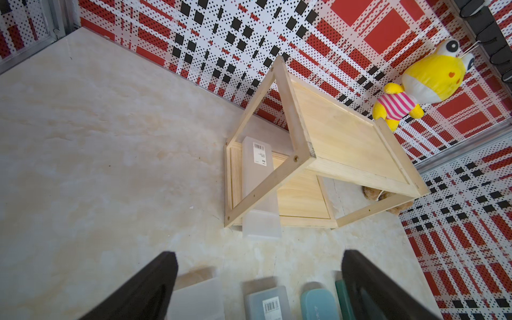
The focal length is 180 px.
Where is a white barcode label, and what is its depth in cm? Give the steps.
Pixel: (260, 159)
Edge pixels: (258, 143), (260, 164)
Span in the image = √((260 - 258)² + (164 - 143)²) = 21 px
True span ≈ 4.9 cm
Depth = focal length · true span / span in the image = 180 · 4.9 / 21 = 42.0 cm
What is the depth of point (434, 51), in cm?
45.2
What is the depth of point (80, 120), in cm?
30.0
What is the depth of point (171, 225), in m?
0.292
